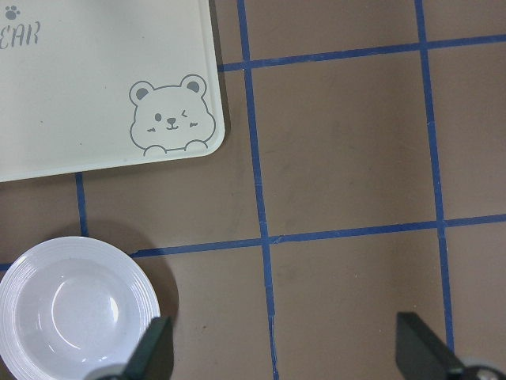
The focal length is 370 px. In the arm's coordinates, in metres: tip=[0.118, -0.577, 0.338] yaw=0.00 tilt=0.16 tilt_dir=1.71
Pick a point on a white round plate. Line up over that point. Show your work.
White round plate: pixel (76, 308)
Where the gripper would land: (270, 243)
Error right in the image: about -0.267 m
Error up in the image: about -0.084 m
Image right, in the arm's axes = (cos(yaw), sin(yaw)) = (cos(0.00), sin(0.00)) = (1.000, 0.000)
Image up, in the arm's axes = (-sin(yaw), cos(yaw)) = (0.000, 1.000)
Move = error right * image right + error up * image up = -0.267 * (1.000, 0.000) + (-0.084) * (0.000, 1.000) = (-0.267, -0.084) m
New position = tip + move = (0.118, -0.577) + (-0.267, -0.084) = (-0.149, -0.661) m
Length of the move = sqrt((-0.267)^2 + (-0.084)^2) = 0.280 m
Lined up before moving (within 0.02 m)? 0.280 >= 0.02, so no
